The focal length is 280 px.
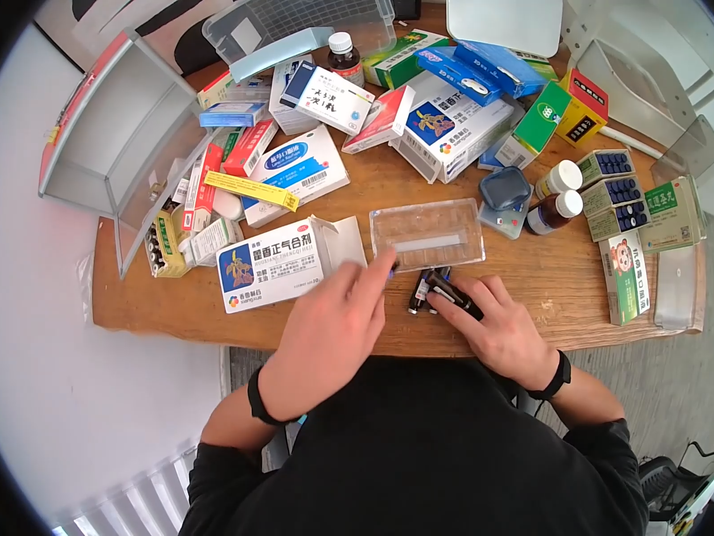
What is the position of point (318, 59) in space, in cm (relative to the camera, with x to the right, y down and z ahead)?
(-6.5, -32.0, 33.1)

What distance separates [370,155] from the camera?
1.211 ft

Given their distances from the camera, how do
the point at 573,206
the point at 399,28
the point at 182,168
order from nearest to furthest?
the point at 573,206
the point at 182,168
the point at 399,28

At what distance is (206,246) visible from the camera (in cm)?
35.2

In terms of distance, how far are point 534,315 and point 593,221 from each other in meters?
0.18

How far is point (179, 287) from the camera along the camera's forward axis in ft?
1.33

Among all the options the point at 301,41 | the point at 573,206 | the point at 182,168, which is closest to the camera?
the point at 573,206

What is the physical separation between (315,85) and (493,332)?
1.198 feet

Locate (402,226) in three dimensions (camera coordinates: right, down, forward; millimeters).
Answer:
(59, -53, 351)

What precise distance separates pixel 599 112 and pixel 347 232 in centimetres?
42.2

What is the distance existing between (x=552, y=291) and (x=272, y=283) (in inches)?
15.07

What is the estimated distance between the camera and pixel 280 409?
0.23m

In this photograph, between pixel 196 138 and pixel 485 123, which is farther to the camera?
pixel 196 138

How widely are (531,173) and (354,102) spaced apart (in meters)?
0.28

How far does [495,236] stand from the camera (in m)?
0.34

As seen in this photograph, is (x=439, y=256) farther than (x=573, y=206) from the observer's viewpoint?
Yes

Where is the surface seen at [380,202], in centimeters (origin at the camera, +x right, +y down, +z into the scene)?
(3.2, -8.8, 35.9)

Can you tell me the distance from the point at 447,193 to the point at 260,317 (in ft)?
1.02

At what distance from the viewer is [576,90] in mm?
234

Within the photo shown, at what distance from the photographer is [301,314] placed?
236mm

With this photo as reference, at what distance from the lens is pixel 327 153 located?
13.83 inches

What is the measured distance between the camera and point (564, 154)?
326mm

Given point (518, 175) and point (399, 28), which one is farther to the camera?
point (399, 28)
